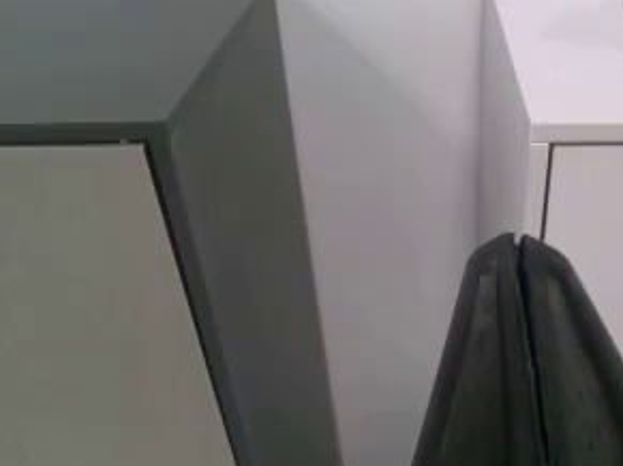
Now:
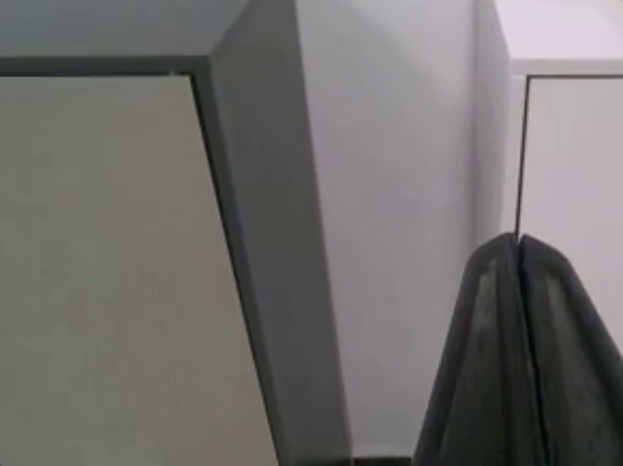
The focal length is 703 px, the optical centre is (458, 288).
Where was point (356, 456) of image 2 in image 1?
out of view
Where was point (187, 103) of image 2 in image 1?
[141, 172]
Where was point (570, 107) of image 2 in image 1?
[602, 174]
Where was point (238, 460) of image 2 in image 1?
out of view
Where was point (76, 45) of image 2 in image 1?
[7, 108]
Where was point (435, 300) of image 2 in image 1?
[437, 346]
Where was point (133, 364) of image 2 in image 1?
[93, 456]
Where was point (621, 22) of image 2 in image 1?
out of view
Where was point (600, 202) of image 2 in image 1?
out of view
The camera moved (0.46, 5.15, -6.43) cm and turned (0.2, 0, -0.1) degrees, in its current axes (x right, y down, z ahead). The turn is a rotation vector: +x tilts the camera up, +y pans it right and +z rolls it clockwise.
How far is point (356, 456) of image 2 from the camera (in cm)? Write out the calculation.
Same point in image 1: out of view, so can't triangulate
Depth by eye ~ 98.9 cm
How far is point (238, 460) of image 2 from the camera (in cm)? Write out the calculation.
Same point in image 1: out of view, so can't triangulate
Depth by eye ~ 56.9 cm
